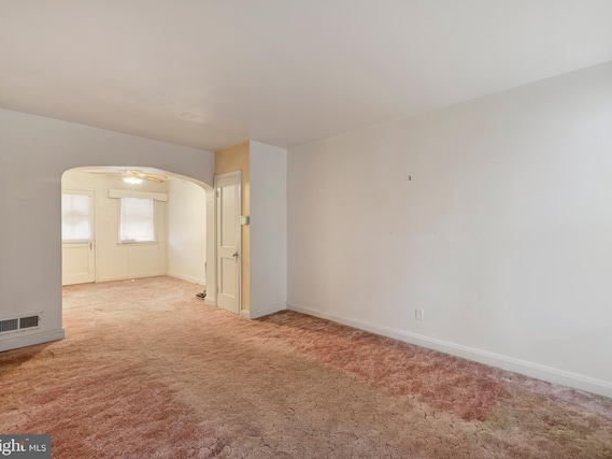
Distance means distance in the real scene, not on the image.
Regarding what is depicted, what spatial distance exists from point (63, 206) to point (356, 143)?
705 cm

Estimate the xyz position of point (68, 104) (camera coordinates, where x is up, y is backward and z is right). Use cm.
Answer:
(131, -332, -249)

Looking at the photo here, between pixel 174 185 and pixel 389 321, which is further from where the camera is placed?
pixel 174 185

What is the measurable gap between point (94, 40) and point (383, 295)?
3.63m

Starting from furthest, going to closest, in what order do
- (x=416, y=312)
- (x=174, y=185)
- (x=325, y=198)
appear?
1. (x=174, y=185)
2. (x=325, y=198)
3. (x=416, y=312)

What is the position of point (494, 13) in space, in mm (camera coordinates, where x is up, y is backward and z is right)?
(1341, -1823, 1170)

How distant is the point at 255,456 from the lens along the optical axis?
6.01 ft

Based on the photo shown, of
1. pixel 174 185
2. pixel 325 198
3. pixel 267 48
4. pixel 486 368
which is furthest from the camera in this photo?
pixel 174 185

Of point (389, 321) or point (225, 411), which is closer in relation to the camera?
point (225, 411)

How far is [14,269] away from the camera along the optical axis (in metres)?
3.58

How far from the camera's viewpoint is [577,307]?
2.46 m

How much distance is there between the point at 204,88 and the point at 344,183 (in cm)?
211

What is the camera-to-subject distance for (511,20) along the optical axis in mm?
1885

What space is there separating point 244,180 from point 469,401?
3.86 m

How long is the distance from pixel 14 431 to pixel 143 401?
738mm

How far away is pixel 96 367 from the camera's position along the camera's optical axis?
306 cm

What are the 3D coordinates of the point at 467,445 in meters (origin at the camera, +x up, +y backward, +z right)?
(-1.36, -1.86, 1.02)

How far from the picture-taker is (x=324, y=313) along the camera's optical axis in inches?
177

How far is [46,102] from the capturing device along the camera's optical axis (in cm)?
328

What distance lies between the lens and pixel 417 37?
206cm

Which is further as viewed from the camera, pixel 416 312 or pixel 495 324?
pixel 416 312

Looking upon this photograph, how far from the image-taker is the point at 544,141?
2.61m

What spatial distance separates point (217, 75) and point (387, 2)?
4.97 ft
